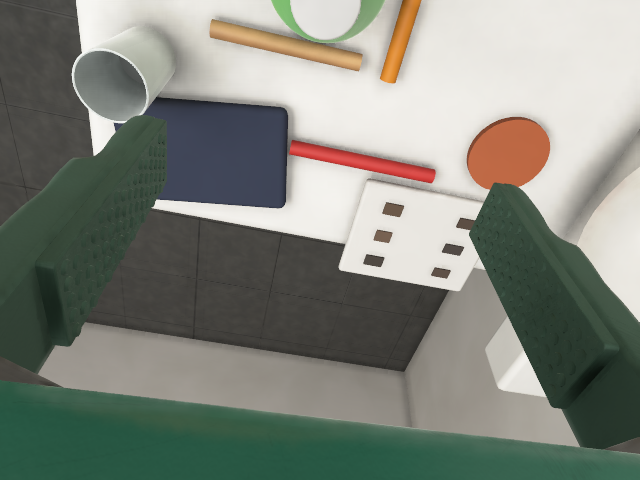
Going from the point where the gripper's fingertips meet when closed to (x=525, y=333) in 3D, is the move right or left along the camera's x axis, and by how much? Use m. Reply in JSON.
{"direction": "right", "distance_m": 0.050}

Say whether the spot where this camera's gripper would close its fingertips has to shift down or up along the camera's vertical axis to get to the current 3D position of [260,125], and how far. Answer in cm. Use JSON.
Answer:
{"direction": "up", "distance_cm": 9.7}

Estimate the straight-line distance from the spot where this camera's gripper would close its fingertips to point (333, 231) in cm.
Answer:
40.4

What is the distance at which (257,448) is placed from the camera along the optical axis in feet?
0.145

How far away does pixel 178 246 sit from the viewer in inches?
65.82

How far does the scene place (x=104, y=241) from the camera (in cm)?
9.8

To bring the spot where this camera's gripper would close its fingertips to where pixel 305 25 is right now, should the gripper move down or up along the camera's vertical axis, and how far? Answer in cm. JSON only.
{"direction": "up", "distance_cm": 8.0}

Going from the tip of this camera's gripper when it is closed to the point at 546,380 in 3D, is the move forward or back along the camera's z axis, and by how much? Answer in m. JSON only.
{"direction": "back", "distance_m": 0.041}

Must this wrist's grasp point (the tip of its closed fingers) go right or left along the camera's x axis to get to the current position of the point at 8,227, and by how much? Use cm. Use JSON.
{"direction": "left", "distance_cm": 6.0}

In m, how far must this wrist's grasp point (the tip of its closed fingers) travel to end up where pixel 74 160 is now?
0.074

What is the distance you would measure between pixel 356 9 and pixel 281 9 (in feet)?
0.264

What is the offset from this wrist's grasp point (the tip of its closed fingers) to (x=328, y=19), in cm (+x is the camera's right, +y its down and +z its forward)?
(0.0, -8.1, 5.6)

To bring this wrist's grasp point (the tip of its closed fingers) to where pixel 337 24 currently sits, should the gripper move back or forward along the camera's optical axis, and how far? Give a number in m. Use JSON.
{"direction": "forward", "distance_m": 0.057}

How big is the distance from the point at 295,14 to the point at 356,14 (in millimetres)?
28

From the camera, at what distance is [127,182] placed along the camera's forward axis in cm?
10.6

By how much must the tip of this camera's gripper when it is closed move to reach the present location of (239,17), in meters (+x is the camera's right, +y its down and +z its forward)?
(-0.077, -0.184, 0.257)

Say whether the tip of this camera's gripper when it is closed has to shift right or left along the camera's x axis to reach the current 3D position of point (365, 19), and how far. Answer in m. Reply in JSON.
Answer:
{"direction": "right", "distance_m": 0.023}

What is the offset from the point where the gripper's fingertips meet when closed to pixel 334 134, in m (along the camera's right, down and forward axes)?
(0.012, -0.093, 0.325)

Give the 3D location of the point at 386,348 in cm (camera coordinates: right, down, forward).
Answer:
(30.3, 49.4, 200.6)

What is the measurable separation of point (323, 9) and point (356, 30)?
0.076 m
